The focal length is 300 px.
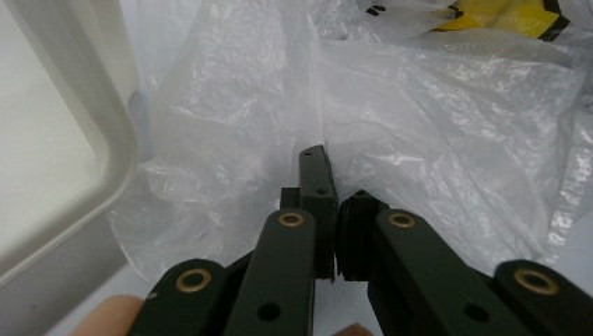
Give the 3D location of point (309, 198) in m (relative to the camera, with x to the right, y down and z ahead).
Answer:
(0.003, 0.008, 0.079)

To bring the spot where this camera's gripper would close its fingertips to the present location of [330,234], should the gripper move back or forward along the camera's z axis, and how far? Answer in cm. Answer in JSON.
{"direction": "back", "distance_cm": 3.5}

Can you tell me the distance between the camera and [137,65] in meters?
0.122

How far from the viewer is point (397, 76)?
0.473ft

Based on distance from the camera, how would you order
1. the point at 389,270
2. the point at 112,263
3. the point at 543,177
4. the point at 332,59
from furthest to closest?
the point at 332,59
the point at 543,177
the point at 112,263
the point at 389,270

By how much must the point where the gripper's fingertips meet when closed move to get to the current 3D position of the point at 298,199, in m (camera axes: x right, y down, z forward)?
(-0.009, 0.002, -0.026)

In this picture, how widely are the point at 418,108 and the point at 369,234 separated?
0.252 feet

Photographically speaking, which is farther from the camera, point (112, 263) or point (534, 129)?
point (534, 129)

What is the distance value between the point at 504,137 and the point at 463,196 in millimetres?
41

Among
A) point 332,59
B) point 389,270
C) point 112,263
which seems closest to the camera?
point 389,270

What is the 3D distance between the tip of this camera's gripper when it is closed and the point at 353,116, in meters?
0.034

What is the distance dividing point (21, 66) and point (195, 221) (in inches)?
3.84

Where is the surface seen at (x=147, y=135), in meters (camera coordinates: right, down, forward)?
(-0.052, -0.012, 0.106)

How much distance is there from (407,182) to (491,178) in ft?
0.119

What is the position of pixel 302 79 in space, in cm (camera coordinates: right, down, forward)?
(0.3, -4.0, 13.6)

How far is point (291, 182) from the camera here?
10.5 cm

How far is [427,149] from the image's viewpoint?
0.119 metres

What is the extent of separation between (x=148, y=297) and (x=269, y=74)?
0.104 metres

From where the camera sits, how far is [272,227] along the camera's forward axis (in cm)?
7.0

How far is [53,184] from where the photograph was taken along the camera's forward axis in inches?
3.86

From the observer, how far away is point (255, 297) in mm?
51

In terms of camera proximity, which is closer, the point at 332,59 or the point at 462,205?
the point at 462,205

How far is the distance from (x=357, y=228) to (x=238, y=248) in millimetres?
36

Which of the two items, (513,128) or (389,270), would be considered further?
(513,128)

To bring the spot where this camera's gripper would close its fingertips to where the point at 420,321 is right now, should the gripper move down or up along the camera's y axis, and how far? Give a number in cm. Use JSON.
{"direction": "down", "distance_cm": 1.9}

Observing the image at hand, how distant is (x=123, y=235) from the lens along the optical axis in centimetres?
8.5

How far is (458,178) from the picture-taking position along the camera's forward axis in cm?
11.3
